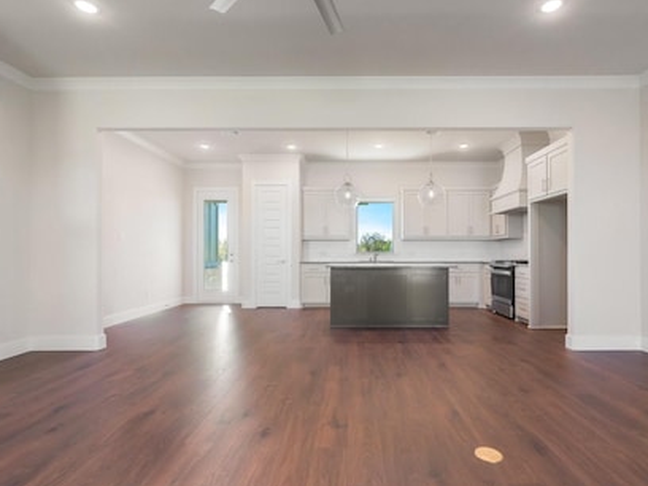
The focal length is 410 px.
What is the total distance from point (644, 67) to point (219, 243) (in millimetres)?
7279

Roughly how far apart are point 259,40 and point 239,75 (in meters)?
0.81

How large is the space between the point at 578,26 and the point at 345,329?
13.7 feet

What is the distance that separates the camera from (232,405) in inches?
108

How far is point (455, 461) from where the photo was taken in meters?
1.94

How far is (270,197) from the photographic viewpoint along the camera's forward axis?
25.7ft

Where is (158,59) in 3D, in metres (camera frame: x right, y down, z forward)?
(-1.52, -1.70, 3.94)

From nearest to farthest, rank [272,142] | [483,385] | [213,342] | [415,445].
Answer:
[415,445] → [483,385] → [213,342] → [272,142]

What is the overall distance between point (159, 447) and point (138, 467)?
0.20m

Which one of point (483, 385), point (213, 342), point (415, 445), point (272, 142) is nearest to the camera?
point (415, 445)

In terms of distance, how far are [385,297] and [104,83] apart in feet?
13.3

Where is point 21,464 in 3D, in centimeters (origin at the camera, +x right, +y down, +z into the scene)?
(-142, 105, 209)

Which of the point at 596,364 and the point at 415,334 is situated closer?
the point at 596,364

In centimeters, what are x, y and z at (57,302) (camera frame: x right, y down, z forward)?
(-271, 61, 449)

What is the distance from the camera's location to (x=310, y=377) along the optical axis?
3357 millimetres

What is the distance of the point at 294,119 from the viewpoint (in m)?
4.27

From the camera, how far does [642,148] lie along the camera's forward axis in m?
3.98

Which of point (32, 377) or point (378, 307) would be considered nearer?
point (32, 377)

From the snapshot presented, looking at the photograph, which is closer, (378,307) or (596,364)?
(596,364)

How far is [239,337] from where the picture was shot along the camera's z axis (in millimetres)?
5035

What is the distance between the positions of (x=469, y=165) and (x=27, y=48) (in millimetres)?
6754

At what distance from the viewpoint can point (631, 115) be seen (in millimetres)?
4027

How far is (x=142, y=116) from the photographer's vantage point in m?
4.43
